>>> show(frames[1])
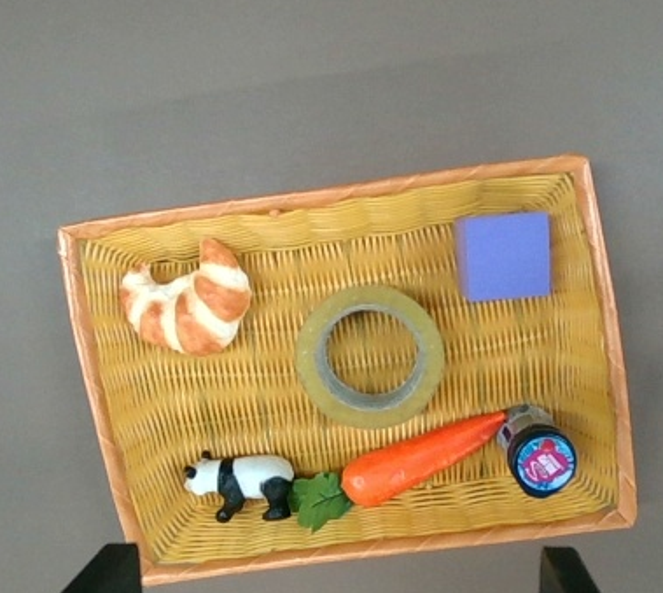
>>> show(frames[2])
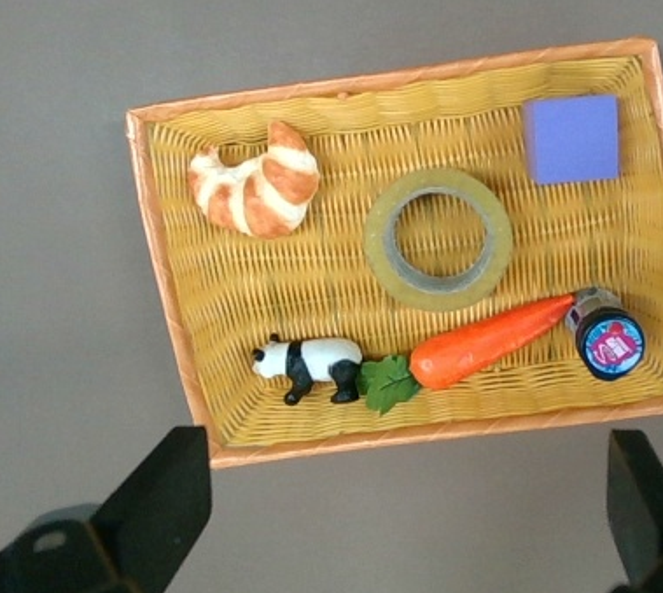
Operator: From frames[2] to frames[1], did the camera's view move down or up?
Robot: up
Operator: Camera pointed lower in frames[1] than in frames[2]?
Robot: no
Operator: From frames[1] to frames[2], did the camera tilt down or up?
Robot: down
